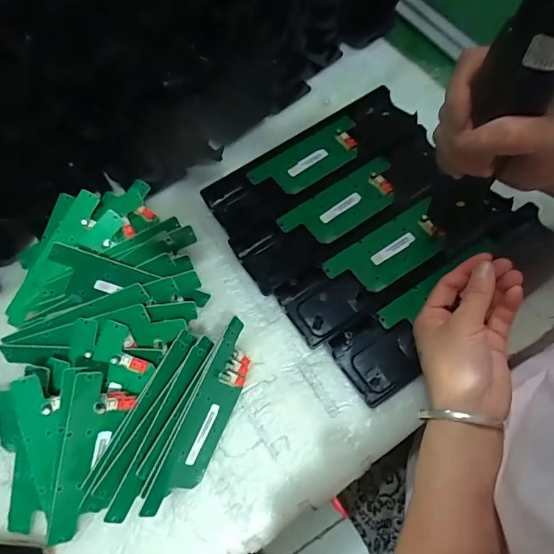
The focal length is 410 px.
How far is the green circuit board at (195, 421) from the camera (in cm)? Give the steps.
Edges: (241, 320), (142, 517)
Physical span ≈ 18.1 cm
Apparent span = √((241 − 142)² + (517 − 320)²) = 220 px
Distance from the camera = focal length × physical span ÷ apparent span = 410 × 18.1 ÷ 220 = 33.7 cm
